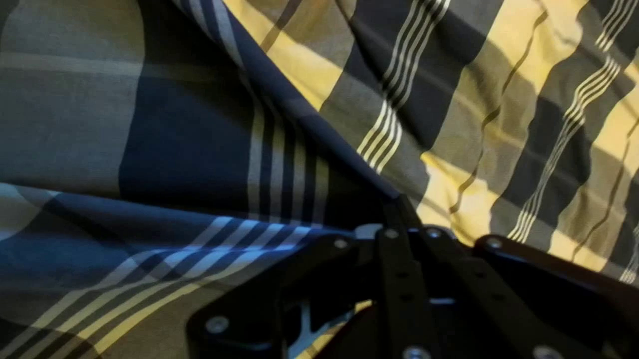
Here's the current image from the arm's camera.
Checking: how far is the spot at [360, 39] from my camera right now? Around 37.8 centimetres.
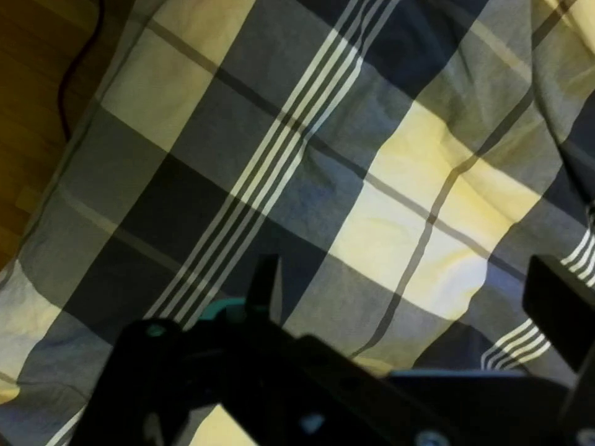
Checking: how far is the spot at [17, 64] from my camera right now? Around 106.1 centimetres.
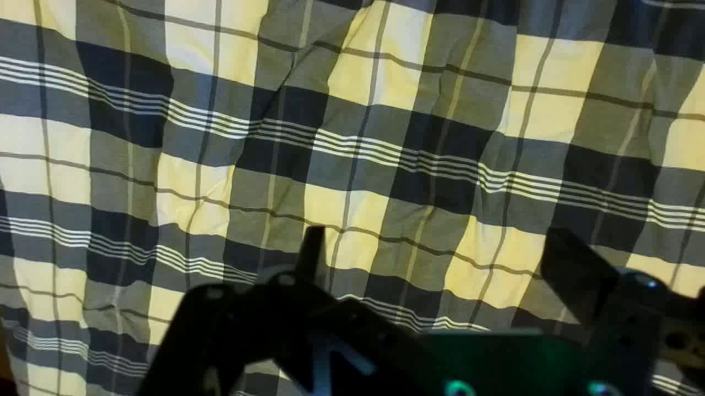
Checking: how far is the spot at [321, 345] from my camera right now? Around 9.3 centimetres.
